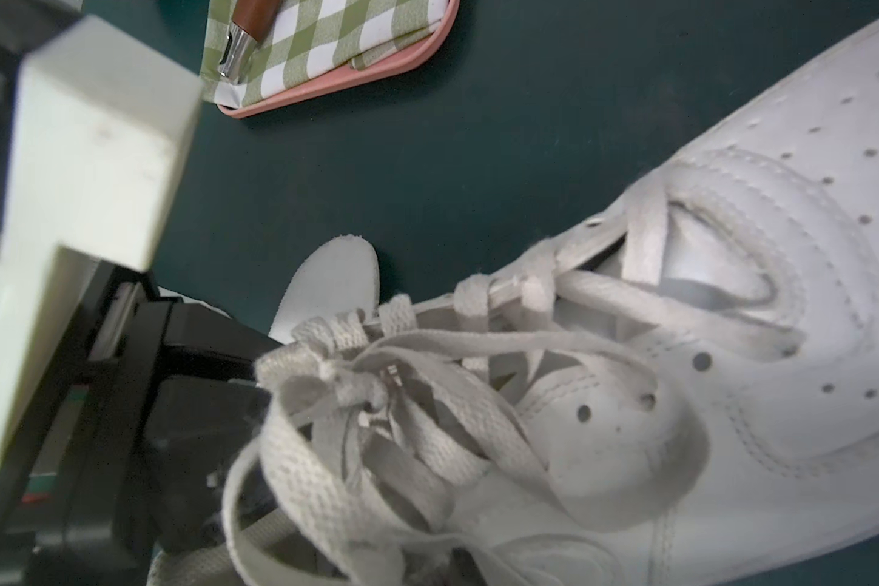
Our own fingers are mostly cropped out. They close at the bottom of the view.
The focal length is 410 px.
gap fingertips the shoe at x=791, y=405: 4.1 inches
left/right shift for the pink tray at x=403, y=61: right 0.2 inches
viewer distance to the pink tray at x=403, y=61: 9.7 inches
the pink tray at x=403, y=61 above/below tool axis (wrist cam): up 4.8 inches
